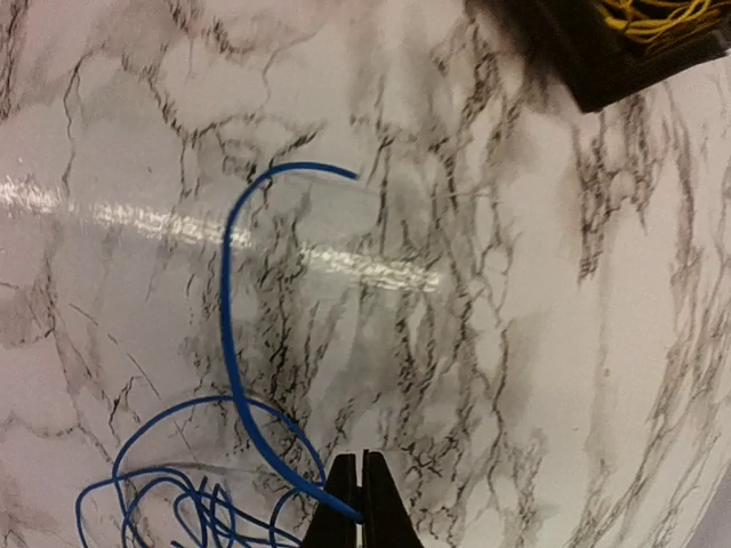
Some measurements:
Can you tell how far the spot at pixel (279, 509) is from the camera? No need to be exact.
From where the picture was taken, the spot at pixel (279, 509) is about 0.14 metres away.
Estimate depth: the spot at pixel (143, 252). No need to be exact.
The distance from the camera to the spot at pixel (143, 252) comes out to 0.12 metres.
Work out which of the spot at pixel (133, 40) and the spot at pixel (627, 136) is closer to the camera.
Of the two, the spot at pixel (133, 40) and the spot at pixel (627, 136), the one nearest the camera is the spot at pixel (133, 40).
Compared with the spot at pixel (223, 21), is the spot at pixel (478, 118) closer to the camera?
No.
